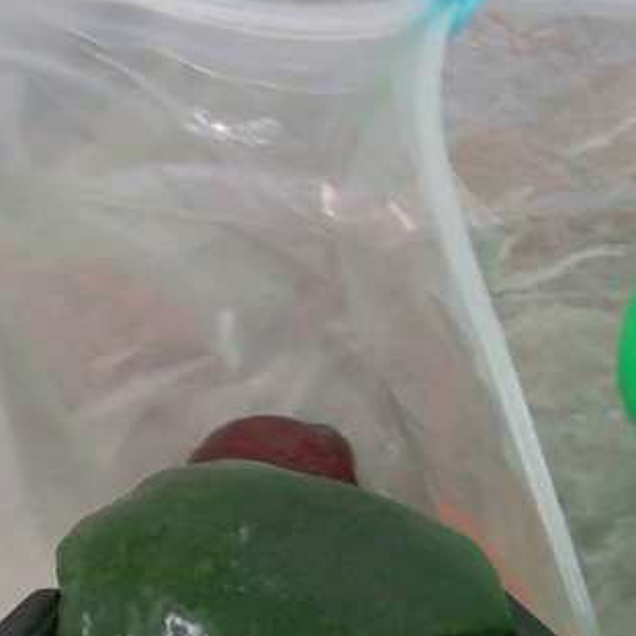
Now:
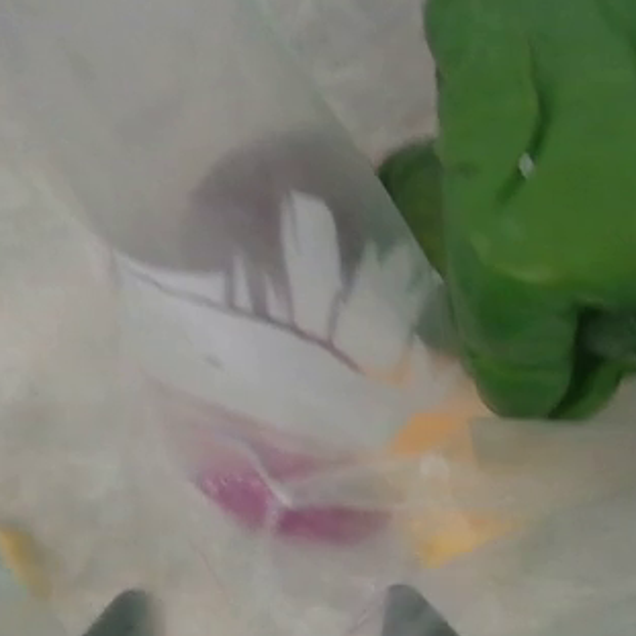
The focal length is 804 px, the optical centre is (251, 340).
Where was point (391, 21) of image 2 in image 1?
[287, 346]
